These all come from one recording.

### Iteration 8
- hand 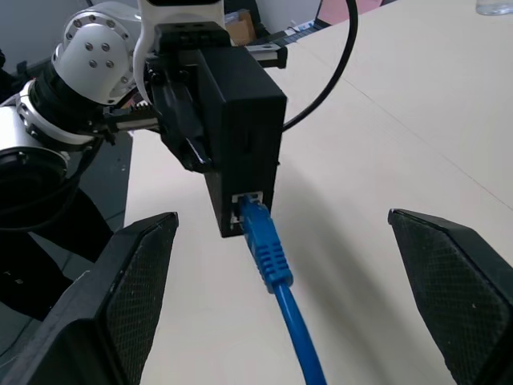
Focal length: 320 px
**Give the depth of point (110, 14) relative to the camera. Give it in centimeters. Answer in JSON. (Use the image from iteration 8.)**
{"value_cm": 20.3}


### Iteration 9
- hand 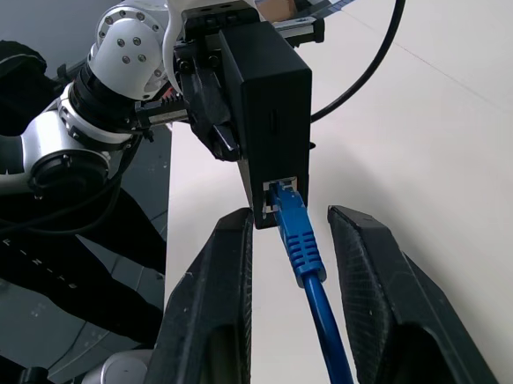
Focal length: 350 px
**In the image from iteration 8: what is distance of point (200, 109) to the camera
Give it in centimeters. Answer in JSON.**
{"value_cm": 12.0}

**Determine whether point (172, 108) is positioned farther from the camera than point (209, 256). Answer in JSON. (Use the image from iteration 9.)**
{"value": true}

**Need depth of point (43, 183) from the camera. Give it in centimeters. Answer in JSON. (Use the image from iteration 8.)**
{"value_cm": 26.4}

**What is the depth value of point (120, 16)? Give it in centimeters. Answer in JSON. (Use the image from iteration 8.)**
{"value_cm": 20.5}

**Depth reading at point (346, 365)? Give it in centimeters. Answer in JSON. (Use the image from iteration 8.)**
{"value_cm": 22.5}

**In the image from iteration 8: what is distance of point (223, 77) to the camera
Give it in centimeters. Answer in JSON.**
{"value_cm": 10.4}

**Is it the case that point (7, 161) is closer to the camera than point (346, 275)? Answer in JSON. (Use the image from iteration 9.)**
{"value": false}

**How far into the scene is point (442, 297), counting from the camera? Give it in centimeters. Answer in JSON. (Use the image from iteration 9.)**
{"value_cm": 6.3}

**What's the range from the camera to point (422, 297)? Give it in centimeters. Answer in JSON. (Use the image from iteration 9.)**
{"value_cm": 6.1}

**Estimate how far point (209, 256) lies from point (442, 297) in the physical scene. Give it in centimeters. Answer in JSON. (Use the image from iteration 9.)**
{"value_cm": 4.5}

